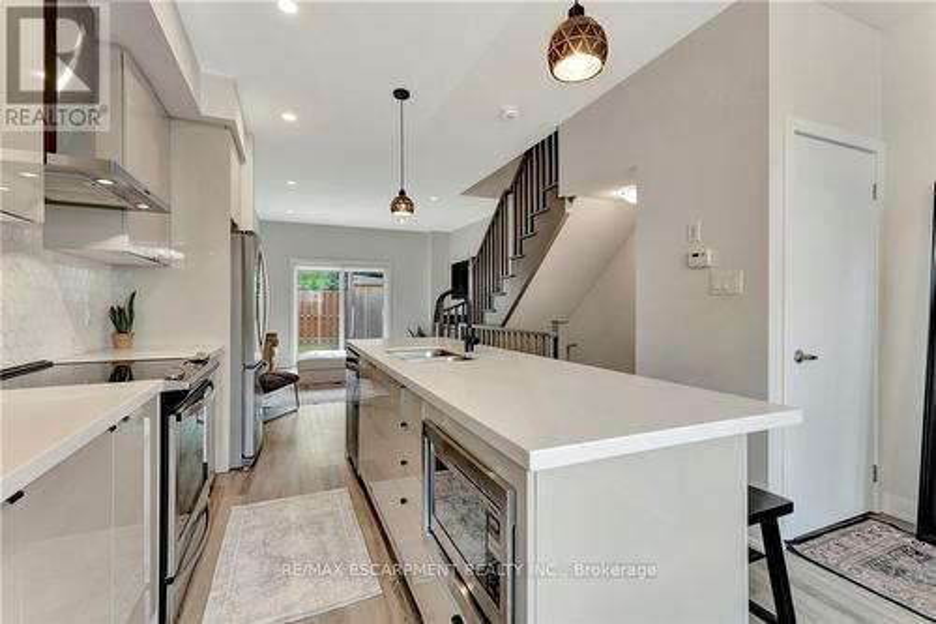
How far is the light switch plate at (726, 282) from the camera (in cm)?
235.0
